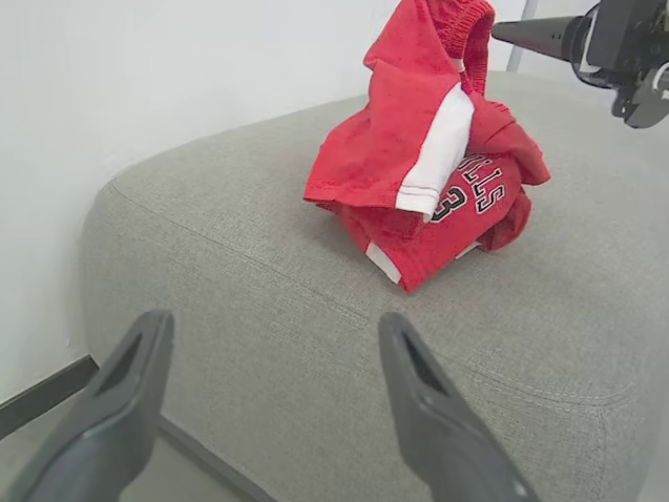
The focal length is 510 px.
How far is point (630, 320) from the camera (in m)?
0.387
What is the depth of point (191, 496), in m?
0.603
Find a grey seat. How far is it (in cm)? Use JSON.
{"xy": [545, 316], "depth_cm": 37.3}
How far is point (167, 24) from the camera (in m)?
0.585
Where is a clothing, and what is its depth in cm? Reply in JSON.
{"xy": [429, 164], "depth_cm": 34.3}
